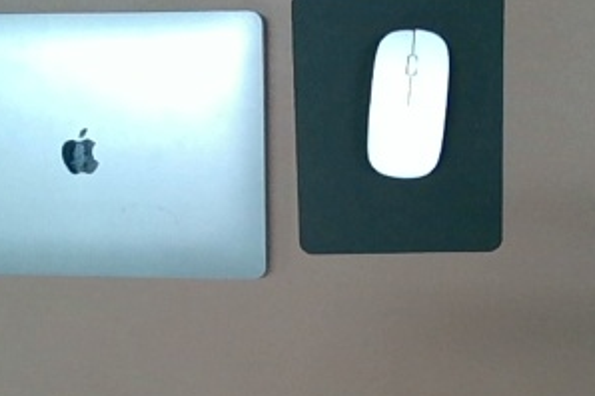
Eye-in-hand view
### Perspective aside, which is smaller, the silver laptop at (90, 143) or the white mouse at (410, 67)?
white mouse

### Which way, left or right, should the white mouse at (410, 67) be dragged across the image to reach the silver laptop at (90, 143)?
left

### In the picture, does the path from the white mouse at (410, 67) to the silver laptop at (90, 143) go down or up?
down

